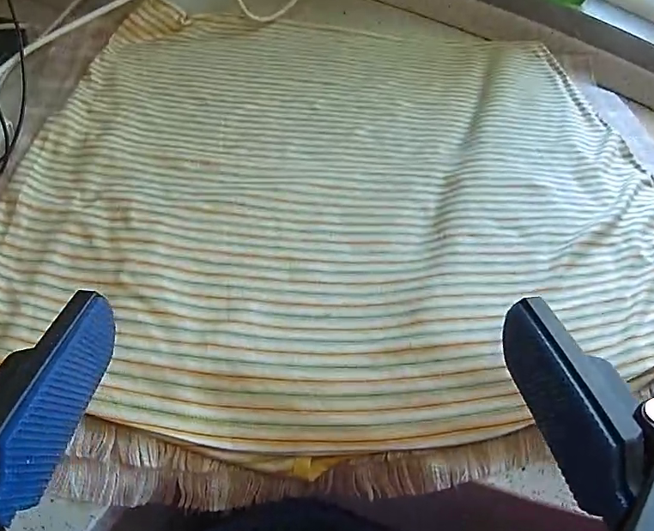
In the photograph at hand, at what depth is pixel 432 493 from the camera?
287 millimetres

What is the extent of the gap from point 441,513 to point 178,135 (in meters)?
0.39

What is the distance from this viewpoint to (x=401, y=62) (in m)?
0.55

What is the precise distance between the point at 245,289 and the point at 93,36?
0.35m

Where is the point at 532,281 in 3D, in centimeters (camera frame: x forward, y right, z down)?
(35.2, 14.3, 1.6)

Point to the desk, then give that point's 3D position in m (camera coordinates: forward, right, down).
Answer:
(78,527), at (0.231, -0.124, 0.144)

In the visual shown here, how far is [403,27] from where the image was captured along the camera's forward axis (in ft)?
2.11

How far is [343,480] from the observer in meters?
0.30

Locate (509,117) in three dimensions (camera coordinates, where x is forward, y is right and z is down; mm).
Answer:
(492, 184, -141)

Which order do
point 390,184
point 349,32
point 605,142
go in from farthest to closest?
point 349,32, point 605,142, point 390,184

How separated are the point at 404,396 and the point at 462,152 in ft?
0.81

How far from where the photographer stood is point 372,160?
0.43 metres

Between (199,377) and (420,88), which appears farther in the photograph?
(420,88)

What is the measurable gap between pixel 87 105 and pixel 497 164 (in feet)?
1.19

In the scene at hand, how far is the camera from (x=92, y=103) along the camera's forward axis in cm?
41.6

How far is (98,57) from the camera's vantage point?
45.6 centimetres

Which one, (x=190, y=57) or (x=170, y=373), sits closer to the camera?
(x=170, y=373)

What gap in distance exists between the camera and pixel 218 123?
1.427 feet
